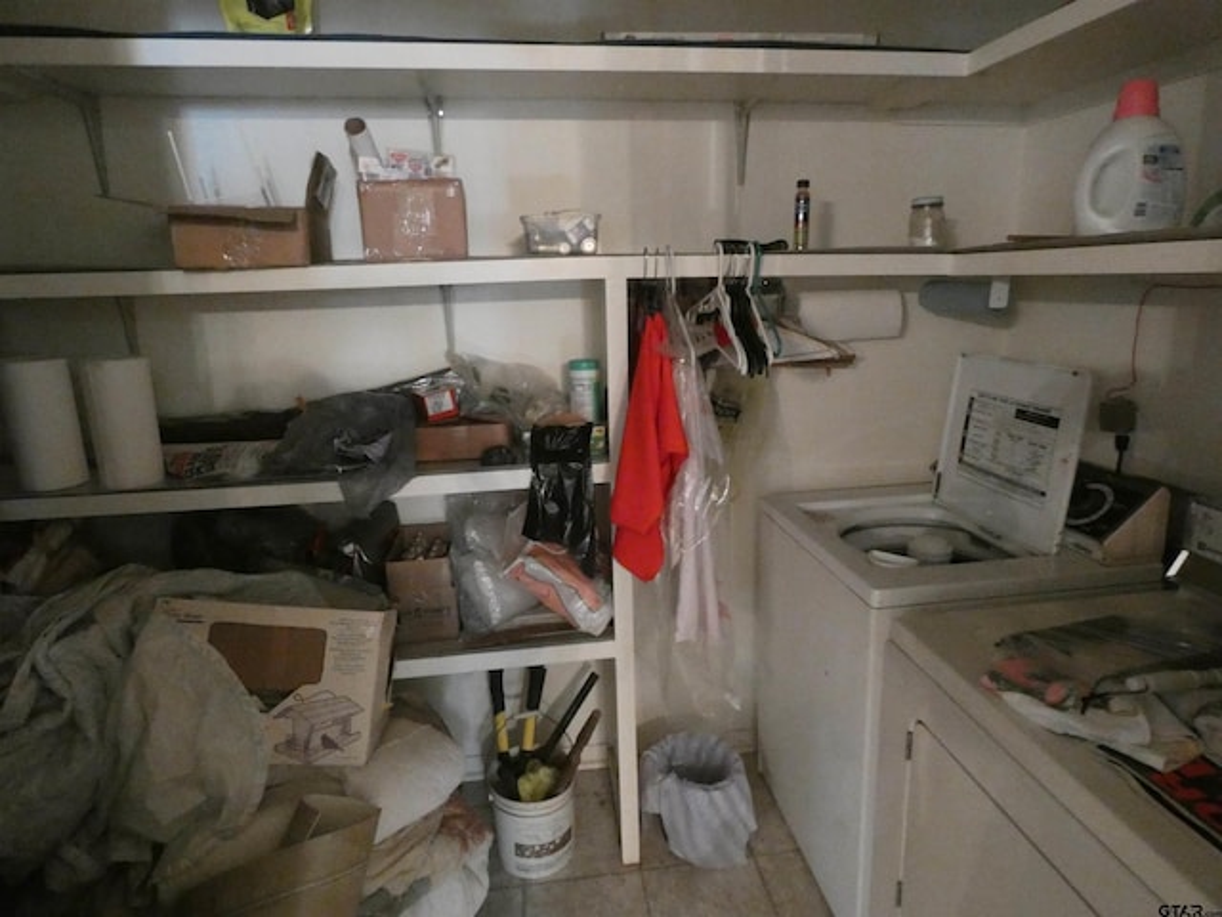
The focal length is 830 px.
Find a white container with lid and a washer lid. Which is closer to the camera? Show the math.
White container with lid: at (1131, 170), depth ≈ 142.7 cm
Washer lid: at (1012, 449), depth ≈ 178.1 cm
Comparison: 142.7 < 178.1
Closer to the camera: white container with lid
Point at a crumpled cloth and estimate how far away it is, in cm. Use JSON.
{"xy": [648, 457], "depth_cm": 166.1}
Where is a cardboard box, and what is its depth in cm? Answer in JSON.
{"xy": [304, 671], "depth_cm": 156.3}
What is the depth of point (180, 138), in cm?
181.5
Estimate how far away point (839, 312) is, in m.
2.032
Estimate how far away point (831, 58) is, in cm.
162.5
